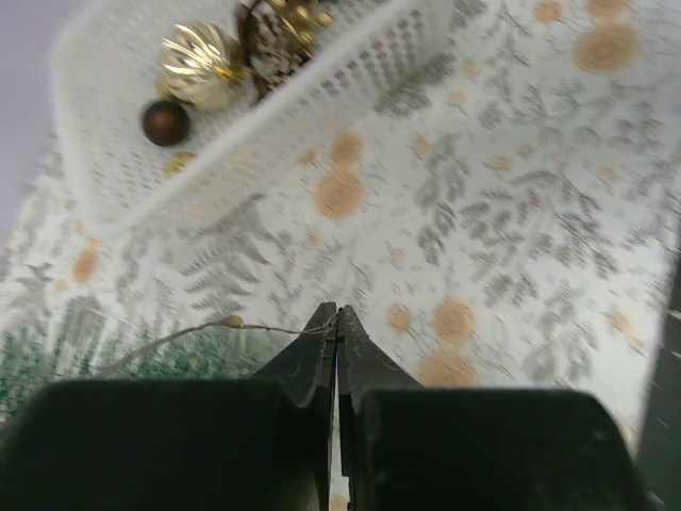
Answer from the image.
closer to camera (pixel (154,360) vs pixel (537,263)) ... pixel (537,263)
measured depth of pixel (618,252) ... 25.7 centimetres
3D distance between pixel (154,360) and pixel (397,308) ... 23.9 centimetres
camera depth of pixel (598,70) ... 29.0 centimetres
